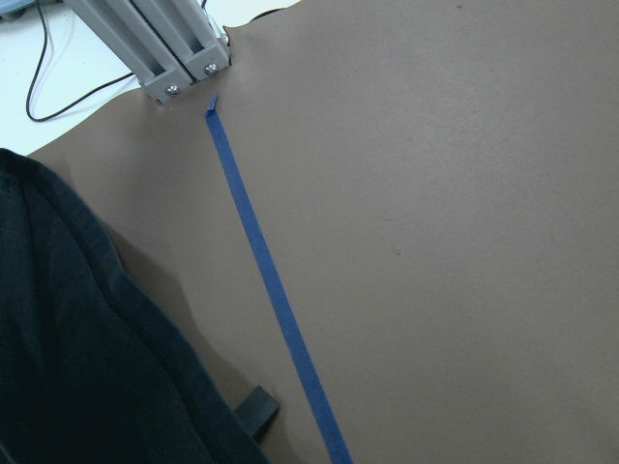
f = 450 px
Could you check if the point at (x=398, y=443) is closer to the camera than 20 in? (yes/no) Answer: Yes.
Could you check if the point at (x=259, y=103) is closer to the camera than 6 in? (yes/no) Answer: No.
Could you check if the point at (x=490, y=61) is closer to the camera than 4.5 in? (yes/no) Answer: No.
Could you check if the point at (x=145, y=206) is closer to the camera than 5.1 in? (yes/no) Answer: No.
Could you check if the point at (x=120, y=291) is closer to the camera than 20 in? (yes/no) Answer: Yes.
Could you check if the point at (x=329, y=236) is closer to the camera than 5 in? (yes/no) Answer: No.
